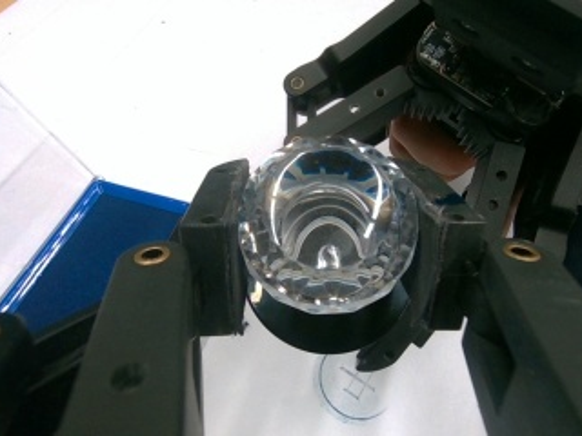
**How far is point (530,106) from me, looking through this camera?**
approximately 12.6 centimetres

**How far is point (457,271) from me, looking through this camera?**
approximately 7.8 centimetres

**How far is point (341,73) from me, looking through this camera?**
approximately 14.4 centimetres

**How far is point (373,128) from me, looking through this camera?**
approximately 14.5 centimetres

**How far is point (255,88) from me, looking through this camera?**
approximately 33.5 centimetres

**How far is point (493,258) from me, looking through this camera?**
approximately 7.2 centimetres

